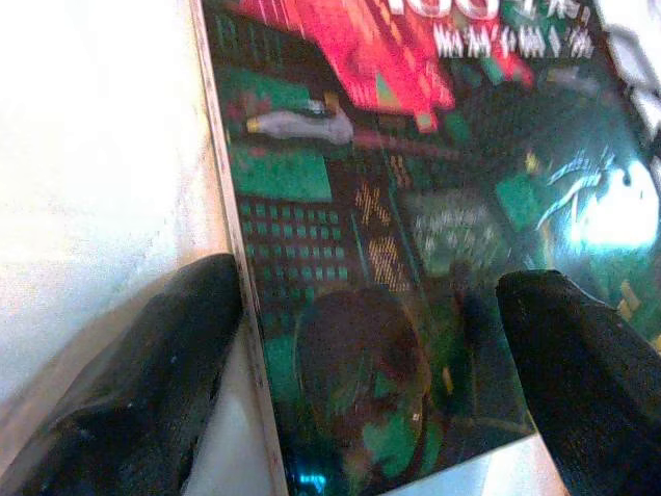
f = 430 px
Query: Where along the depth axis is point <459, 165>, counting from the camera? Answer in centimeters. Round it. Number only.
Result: 12
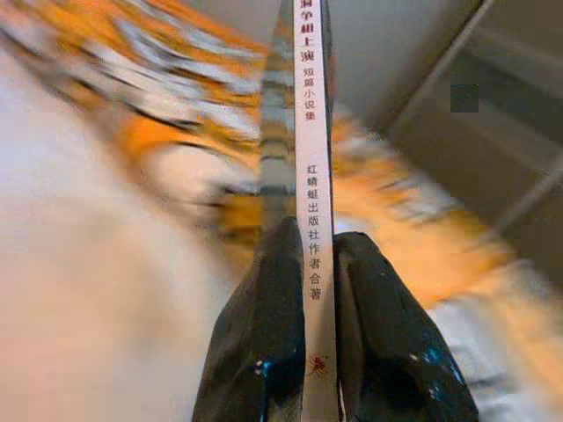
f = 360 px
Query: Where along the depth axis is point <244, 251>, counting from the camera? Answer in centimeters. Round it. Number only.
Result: 30
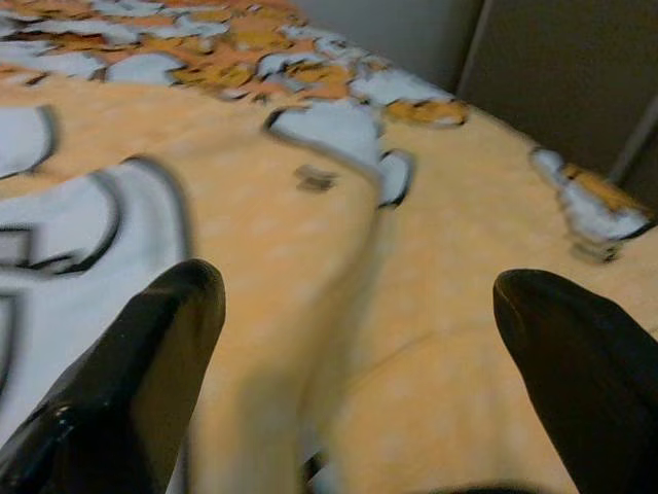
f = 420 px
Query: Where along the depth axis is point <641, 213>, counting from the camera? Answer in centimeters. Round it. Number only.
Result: 39
